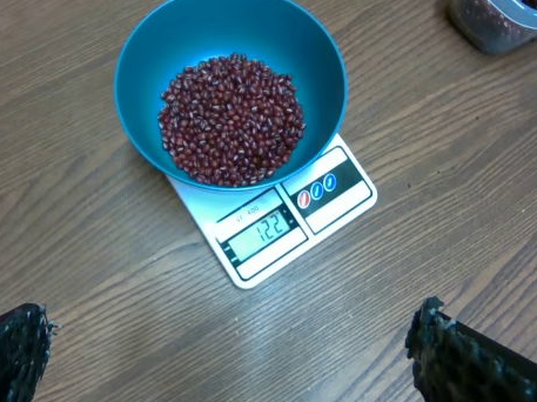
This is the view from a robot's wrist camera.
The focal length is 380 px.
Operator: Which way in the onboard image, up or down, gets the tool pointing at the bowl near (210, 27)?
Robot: up
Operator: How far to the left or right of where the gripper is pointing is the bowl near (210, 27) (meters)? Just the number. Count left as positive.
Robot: 0.020
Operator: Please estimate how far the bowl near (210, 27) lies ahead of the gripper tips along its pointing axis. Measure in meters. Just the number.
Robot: 0.284
